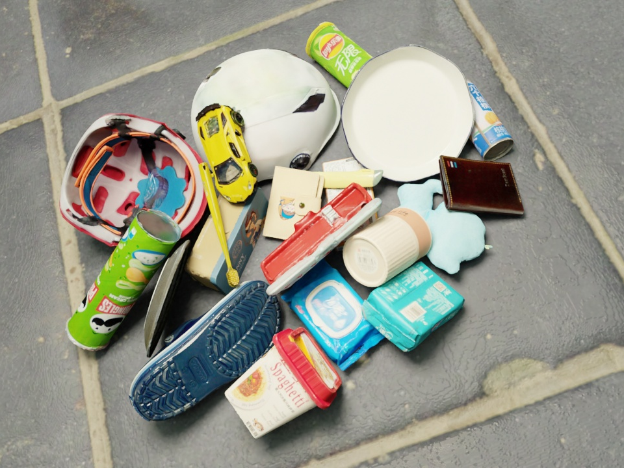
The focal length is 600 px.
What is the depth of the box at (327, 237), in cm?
86.4
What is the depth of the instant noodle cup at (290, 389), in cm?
81.4
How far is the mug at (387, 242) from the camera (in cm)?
85.5
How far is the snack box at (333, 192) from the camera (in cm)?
95.5
